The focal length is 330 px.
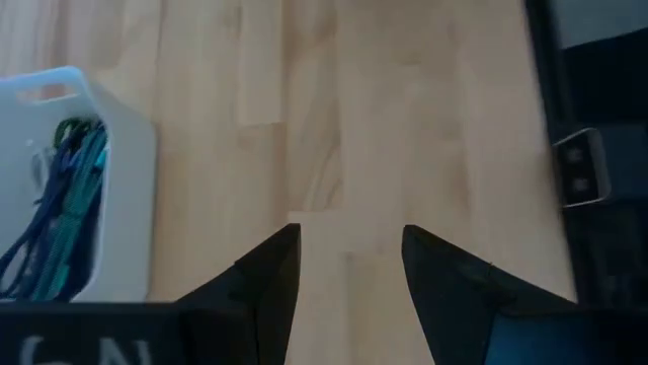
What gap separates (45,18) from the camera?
365 millimetres

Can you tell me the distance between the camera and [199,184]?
28.9cm

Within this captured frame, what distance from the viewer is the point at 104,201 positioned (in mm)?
239

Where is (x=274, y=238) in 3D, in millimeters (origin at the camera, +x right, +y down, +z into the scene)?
(-14, 15, 91)

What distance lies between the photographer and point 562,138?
0.770 ft

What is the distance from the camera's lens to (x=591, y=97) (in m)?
0.237

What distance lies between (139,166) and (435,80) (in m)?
0.258

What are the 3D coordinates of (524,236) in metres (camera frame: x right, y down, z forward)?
(0.141, 0.036, 0.231)

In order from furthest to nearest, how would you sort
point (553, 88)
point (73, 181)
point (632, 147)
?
point (73, 181)
point (553, 88)
point (632, 147)

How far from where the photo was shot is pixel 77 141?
0.954ft

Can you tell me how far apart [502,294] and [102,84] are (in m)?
0.397

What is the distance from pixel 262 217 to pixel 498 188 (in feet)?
0.603

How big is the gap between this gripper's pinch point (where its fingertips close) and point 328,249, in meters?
0.151

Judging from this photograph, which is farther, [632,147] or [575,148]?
[575,148]

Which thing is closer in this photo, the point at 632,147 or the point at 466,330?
the point at 466,330

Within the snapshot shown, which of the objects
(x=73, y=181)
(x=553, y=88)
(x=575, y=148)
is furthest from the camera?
(x=73, y=181)

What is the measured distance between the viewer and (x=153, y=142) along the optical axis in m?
0.301

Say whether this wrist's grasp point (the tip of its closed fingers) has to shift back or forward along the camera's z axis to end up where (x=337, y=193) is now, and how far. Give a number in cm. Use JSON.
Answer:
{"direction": "forward", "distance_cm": 15.4}

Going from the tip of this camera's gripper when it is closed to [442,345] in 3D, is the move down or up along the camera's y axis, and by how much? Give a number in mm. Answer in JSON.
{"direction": "down", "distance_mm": 20}

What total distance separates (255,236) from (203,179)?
7.2 cm

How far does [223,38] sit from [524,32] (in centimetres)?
26.2

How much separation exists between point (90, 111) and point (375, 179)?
0.855 ft

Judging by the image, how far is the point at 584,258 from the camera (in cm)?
21.8

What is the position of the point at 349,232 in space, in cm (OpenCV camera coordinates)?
(1.8, 3.7, 25.6)

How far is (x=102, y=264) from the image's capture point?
0.233 meters

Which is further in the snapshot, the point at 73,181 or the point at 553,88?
the point at 73,181

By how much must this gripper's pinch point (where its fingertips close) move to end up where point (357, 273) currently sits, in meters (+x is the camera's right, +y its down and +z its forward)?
(0.014, 0.048, 0.141)
